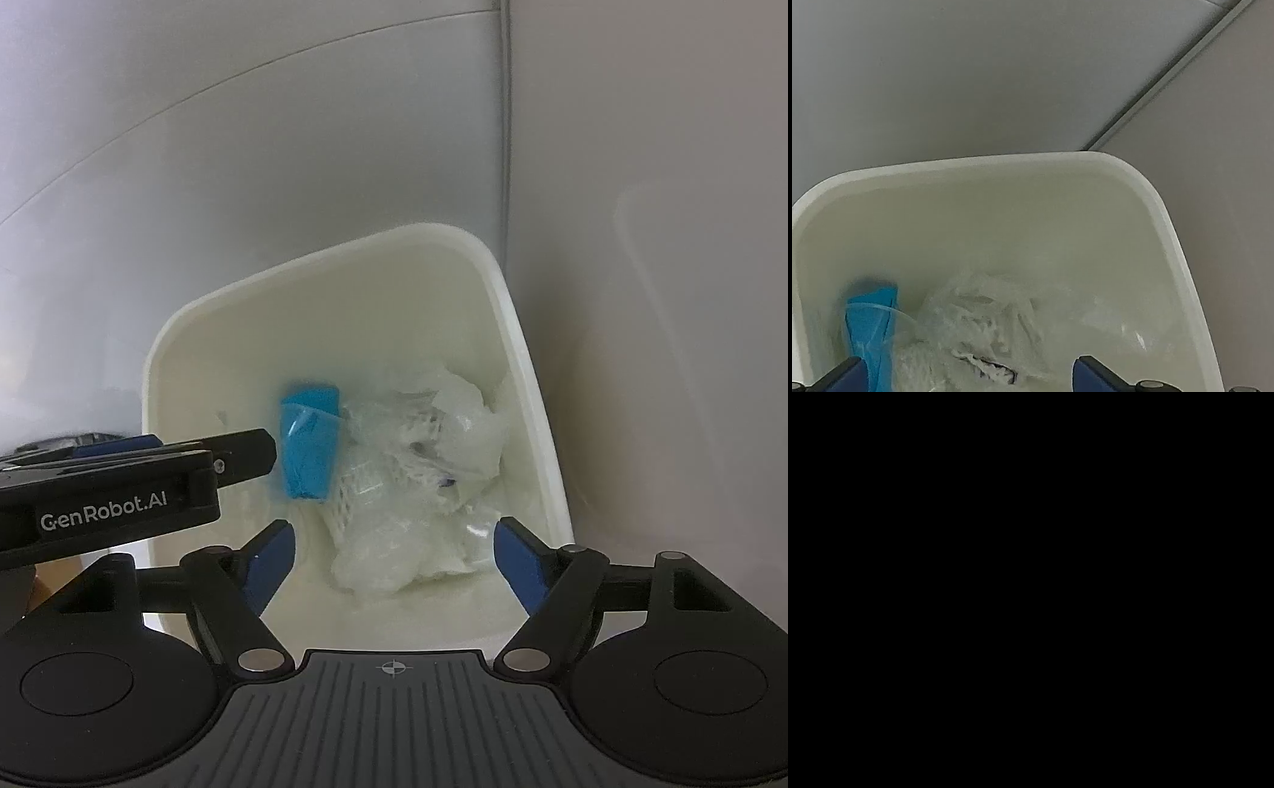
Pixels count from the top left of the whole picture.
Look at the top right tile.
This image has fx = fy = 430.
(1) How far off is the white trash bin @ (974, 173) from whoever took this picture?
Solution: 23.4 cm
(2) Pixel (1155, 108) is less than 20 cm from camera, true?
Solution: no
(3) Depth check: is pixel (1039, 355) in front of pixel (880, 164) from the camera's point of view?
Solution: no
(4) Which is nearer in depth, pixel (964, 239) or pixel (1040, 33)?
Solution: pixel (1040, 33)
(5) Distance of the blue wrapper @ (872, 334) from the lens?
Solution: 27.4 cm
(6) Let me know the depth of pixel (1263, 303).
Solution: 23.5 cm
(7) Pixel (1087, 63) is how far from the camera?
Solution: 26.0 cm
